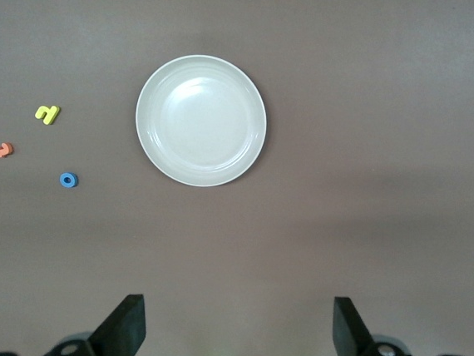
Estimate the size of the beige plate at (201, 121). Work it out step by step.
Physical size ~ 20.0 cm
Edges: (200, 55), (200, 186)
Apparent size = 186 - 55 = 131 px
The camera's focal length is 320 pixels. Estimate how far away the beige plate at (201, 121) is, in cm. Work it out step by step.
Depth = focal length * physical size / apparent size = 320 * 20.0 / 131 = 48.9 cm
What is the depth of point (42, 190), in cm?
54.3
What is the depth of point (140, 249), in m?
0.574
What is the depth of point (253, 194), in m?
0.548
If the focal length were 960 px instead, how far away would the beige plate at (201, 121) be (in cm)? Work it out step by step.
Depth = focal length * physical size / apparent size = 960 * 20.0 / 131 = 146.6 cm
